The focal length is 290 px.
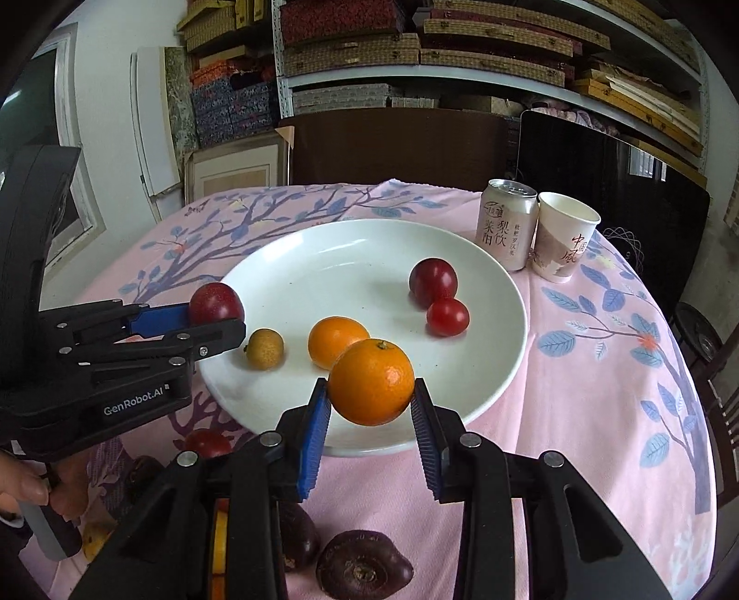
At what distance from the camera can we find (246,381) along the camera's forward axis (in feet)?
0.595

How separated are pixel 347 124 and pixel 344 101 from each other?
12.0 centimetres

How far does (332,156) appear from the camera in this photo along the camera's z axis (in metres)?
0.997

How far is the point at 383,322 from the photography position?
0.231 m

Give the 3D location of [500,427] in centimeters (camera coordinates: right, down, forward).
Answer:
(8.4, 7.3, 16.0)

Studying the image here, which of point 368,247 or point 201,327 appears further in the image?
point 368,247

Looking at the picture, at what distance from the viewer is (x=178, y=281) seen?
30.5cm

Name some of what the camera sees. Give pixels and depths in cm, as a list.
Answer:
- small brown fruit [264, 349]: 18.2 cm
- tabletop [601, 393]: 15.8 cm
- can [507, 224]: 24.8 cm
- orange [371, 382]: 10.4 cm

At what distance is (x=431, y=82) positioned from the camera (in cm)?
83.4

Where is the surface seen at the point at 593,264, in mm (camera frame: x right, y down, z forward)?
(284, -65, 279)

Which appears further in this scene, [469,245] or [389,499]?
[469,245]

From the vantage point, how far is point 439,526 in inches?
4.69

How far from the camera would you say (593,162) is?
2.069 feet

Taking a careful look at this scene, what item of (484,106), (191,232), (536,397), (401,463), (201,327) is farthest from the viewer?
(484,106)

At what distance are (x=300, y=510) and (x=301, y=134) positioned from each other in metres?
1.213

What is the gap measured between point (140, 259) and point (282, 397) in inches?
16.31

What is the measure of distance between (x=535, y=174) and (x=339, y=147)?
2.395 feet

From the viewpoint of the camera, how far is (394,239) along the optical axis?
0.301 metres
